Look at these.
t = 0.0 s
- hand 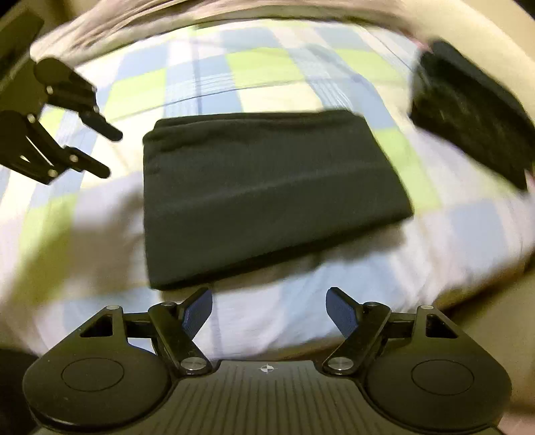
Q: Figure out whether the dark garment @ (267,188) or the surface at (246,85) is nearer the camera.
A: The dark garment @ (267,188).
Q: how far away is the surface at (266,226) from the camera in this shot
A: Approx. 25.6 cm.
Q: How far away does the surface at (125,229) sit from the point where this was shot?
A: Approx. 29.8 cm.
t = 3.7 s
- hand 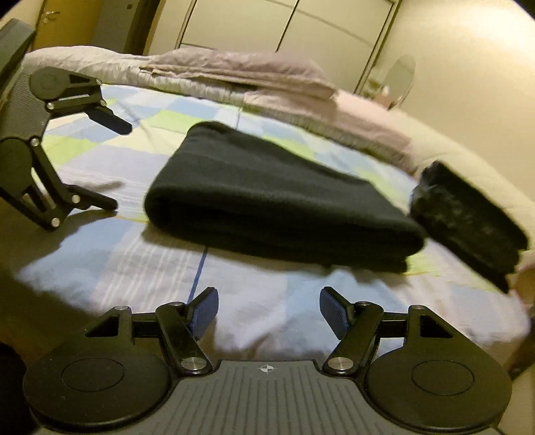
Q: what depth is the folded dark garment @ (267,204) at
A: Approx. 21.3 cm.
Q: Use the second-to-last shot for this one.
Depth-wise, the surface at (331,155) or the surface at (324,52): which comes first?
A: The surface at (331,155).
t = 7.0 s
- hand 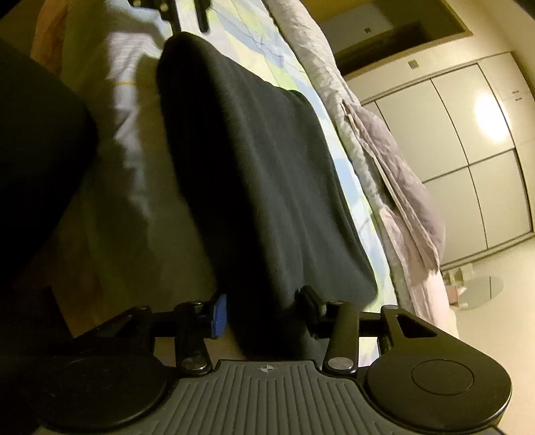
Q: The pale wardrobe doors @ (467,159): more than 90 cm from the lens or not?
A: Yes.
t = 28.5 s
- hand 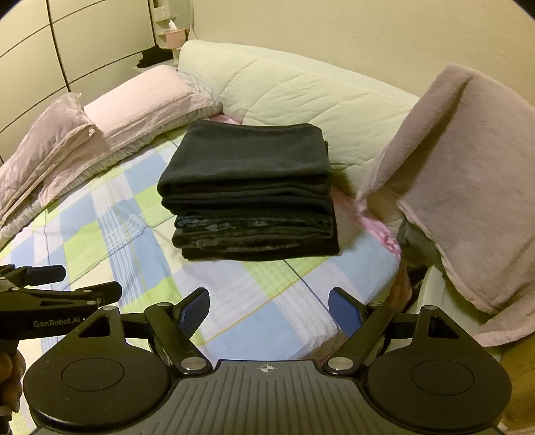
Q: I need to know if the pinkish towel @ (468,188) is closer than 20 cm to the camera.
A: No.
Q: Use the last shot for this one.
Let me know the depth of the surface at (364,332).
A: Approx. 7.2 cm.
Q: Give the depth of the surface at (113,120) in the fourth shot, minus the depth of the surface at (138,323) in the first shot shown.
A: 64.6 cm.
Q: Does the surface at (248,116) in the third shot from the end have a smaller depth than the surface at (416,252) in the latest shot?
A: No.
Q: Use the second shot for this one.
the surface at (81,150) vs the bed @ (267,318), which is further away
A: The surface at (81,150).
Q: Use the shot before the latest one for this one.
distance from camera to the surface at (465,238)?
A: Approx. 176.3 cm.
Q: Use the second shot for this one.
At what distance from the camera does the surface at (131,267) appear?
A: Approx. 17.3 cm.
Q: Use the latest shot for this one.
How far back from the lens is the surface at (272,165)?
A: Approx. 42.1 cm.
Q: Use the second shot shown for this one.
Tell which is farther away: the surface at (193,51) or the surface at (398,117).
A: The surface at (398,117).
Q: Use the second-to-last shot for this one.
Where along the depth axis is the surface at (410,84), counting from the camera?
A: Approx. 170.9 cm.
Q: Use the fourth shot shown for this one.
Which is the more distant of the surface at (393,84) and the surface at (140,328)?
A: The surface at (393,84).
